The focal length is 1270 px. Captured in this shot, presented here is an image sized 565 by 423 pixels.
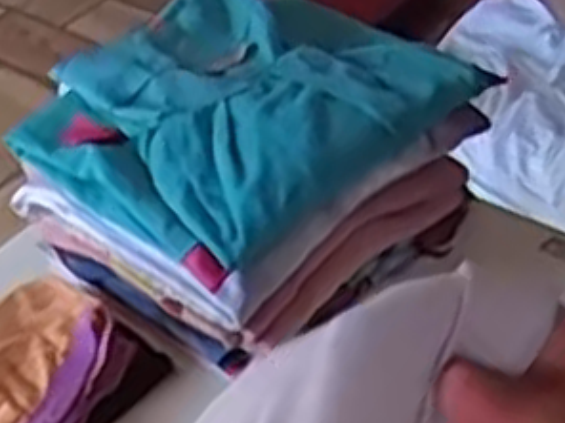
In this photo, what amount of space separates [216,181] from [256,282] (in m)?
0.064

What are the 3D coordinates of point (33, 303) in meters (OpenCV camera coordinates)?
(-0.167, 0.062, 0.853)

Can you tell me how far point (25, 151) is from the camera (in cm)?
82.6

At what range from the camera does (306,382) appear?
0.869 ft

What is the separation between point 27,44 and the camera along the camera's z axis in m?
2.704

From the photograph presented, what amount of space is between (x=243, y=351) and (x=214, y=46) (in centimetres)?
21.1

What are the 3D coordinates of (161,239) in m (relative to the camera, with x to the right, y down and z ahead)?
(-0.071, 0.016, 0.748)

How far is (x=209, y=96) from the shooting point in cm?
80.4

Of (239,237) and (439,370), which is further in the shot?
(239,237)

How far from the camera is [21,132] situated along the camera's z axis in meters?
0.838

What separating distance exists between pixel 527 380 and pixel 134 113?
552 mm

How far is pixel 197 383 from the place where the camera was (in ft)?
2.745

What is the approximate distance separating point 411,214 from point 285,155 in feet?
0.460

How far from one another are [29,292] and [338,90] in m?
0.251

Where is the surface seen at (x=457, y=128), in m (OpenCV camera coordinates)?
(0.117, -0.056, 0.857)

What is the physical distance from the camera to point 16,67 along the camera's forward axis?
8.740 feet

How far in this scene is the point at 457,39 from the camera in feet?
5.147

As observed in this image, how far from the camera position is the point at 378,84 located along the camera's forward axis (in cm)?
80.0

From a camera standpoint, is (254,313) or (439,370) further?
(254,313)

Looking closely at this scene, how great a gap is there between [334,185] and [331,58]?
0.375 ft

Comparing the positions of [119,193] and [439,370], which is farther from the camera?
[119,193]
